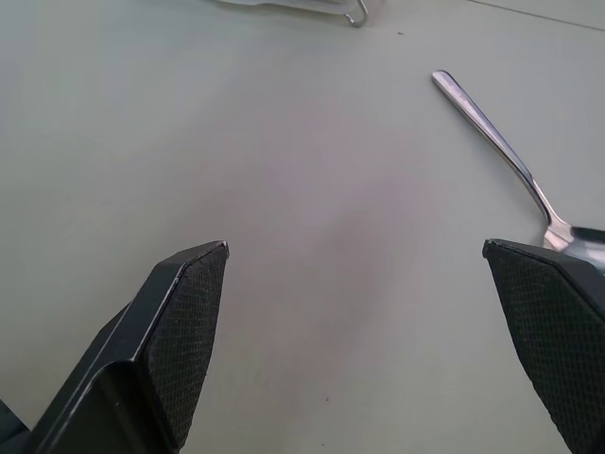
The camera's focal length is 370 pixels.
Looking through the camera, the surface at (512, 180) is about 19.4 cm away.
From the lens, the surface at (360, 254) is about 16.2 cm away.
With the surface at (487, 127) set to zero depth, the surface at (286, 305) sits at -7.7 cm.
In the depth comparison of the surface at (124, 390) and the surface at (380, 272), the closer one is the surface at (124, 390).
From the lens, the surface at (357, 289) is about 15.0 cm away.
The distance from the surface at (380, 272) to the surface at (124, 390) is 11.6 cm.
